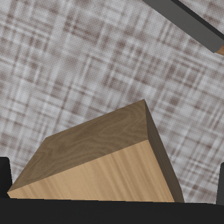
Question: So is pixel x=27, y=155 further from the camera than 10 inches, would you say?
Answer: no

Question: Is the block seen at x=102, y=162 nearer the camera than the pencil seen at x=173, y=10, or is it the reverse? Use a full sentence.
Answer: Of the block seen at x=102, y=162 and the pencil seen at x=173, y=10, the shallower in depth is the block.

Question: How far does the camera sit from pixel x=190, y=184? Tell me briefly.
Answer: The picture puts pixel x=190, y=184 at a depth of 7.3 inches.

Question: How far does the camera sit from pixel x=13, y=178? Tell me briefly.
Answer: The z-distance from the camera to pixel x=13, y=178 is 7.6 inches.

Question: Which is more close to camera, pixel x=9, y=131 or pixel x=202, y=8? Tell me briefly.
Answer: Depth-wise, of pixel x=9, y=131 and pixel x=202, y=8, the nearer is pixel x=202, y=8.

